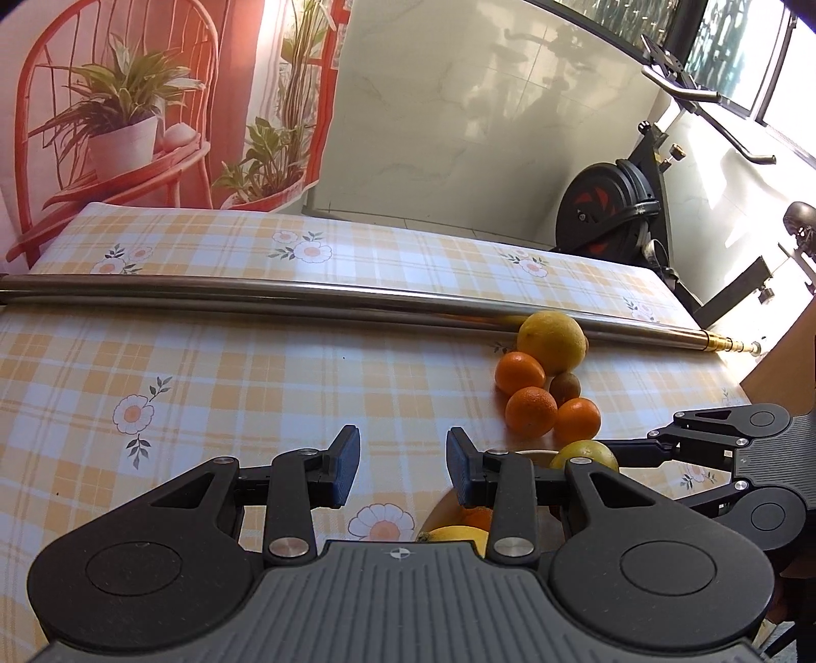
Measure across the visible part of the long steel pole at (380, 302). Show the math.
Real size: about 2.7 cm
Endpoints: (379, 322), (382, 288)
Size in pixels = sqrt((382 - 379)^2 + (322 - 288)^2) = 34 px
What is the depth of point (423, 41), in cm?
95.0
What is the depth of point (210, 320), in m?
0.273
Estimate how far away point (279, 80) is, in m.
0.693
